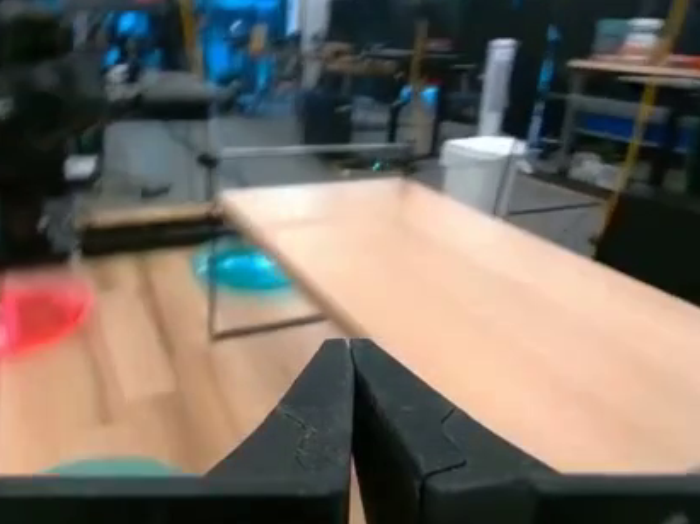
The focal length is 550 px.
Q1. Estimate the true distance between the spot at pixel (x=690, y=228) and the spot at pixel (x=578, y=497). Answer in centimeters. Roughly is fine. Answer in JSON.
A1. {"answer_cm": 241}

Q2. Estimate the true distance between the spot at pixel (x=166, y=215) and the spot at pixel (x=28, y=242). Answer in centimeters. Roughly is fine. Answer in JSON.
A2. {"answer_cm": 20}

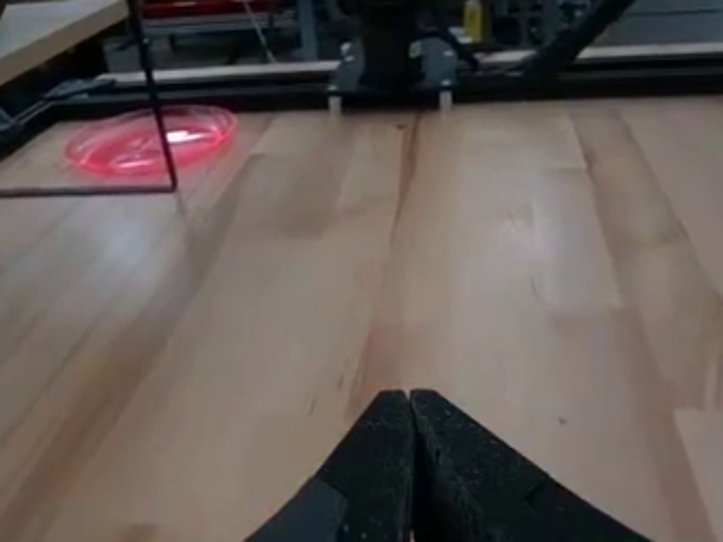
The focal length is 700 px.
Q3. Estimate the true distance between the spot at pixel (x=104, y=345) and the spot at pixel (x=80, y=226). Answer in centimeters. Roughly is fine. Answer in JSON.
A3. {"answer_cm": 17}

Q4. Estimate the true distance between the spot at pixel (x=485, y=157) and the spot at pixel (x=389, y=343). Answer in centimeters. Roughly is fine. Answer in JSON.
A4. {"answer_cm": 26}

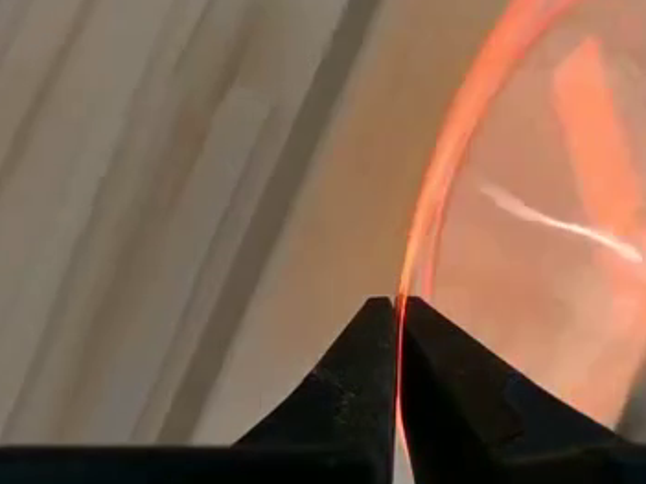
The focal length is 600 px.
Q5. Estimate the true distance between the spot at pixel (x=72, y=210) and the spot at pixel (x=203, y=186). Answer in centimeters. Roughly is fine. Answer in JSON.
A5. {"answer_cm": 6}

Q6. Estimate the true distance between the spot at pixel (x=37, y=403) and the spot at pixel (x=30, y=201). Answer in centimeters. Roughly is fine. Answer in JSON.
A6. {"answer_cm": 9}

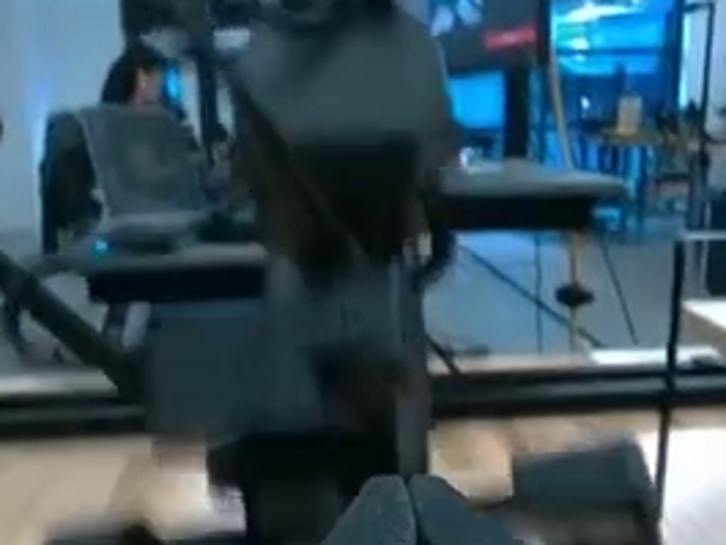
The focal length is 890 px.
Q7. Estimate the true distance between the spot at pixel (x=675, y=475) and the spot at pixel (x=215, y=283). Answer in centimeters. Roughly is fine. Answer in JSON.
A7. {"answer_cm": 71}

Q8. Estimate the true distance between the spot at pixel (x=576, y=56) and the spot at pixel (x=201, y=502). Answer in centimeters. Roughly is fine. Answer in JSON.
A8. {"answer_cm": 482}

